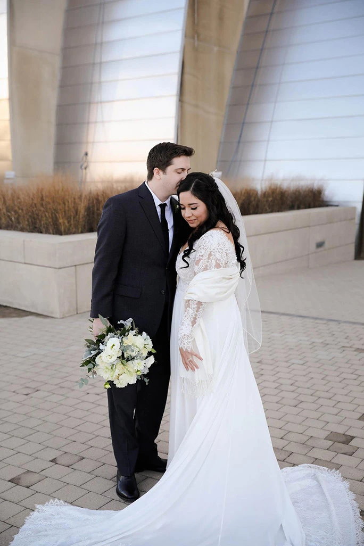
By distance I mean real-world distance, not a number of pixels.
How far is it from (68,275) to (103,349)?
5.03 meters

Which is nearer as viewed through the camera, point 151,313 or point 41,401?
point 151,313

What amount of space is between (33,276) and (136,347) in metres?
5.36

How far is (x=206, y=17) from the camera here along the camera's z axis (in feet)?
61.2

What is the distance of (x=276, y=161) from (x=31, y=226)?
1018 centimetres

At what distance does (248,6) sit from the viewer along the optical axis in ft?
63.2

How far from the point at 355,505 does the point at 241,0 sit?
18.7m

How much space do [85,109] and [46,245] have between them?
12.2 meters

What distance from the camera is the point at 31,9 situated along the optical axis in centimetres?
1878

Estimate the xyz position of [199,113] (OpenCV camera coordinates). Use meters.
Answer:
(0.54, -5.00, 18.70)

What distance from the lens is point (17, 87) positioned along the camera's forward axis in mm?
18703

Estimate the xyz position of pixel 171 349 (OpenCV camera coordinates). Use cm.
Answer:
(-6, 47, 368)

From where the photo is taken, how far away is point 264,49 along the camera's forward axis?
18.8 m

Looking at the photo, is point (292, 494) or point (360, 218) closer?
point (292, 494)

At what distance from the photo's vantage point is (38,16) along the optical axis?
19.0 metres

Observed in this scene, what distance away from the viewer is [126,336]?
3.37 m

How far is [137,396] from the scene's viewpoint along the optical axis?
12.8 ft

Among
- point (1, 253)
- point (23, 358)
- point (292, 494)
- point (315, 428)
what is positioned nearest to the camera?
point (292, 494)

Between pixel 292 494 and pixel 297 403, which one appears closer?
pixel 292 494

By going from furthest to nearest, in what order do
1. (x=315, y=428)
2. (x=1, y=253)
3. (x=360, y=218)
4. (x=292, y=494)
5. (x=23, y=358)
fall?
(x=360, y=218)
(x=1, y=253)
(x=23, y=358)
(x=315, y=428)
(x=292, y=494)

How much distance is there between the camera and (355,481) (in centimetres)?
383

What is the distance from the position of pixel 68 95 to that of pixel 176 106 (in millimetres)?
4294

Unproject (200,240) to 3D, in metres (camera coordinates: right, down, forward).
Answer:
(0.11, -0.18, 3.34)
